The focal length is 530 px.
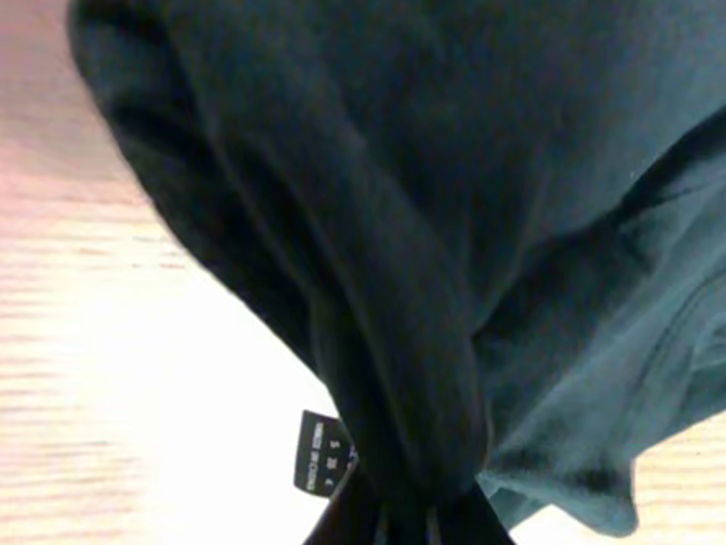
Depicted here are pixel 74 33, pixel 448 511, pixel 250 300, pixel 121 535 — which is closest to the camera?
pixel 448 511

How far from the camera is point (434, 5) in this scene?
11.5 cm

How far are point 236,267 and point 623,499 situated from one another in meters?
0.147

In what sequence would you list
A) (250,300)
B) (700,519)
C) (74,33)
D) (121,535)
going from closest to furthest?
1. (74,33)
2. (250,300)
3. (121,535)
4. (700,519)

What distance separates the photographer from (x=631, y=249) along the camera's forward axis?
143 millimetres

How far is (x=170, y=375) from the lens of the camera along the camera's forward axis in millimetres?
139

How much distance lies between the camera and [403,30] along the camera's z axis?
0.116 metres

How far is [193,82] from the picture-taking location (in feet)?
0.366

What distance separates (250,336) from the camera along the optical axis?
13.9cm

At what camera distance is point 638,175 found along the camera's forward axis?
0.452 feet

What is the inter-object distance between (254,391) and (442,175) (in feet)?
0.247

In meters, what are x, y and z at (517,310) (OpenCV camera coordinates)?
(0.042, 0.010, 0.142)

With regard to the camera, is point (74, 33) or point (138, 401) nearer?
point (74, 33)

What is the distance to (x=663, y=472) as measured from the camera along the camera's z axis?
0.182 meters

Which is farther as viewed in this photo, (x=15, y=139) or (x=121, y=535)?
(x=121, y=535)

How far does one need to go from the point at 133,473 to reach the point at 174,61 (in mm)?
107

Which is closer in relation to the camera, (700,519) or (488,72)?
(488,72)

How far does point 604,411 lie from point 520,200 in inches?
2.94

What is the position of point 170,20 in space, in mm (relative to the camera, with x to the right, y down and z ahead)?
(-38, -50, 108)

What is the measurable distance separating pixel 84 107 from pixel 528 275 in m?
0.113

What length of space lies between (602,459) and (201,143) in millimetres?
147

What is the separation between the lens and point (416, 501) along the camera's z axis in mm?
76

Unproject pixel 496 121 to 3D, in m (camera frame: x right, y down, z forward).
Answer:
(0.032, -0.036, 0.126)
